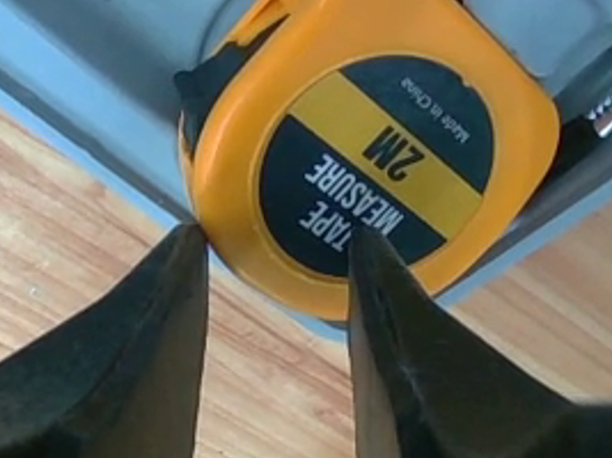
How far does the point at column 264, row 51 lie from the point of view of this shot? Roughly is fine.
5 inches

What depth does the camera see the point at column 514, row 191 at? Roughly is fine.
6 inches

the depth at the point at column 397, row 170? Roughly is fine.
6 inches

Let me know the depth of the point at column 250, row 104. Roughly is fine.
5 inches

